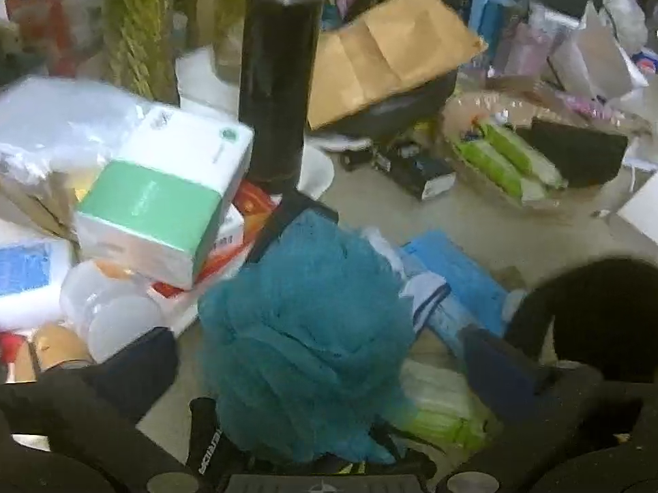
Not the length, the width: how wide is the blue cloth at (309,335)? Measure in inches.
4.2 inches.
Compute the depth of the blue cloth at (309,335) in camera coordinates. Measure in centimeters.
22.3 centimeters.
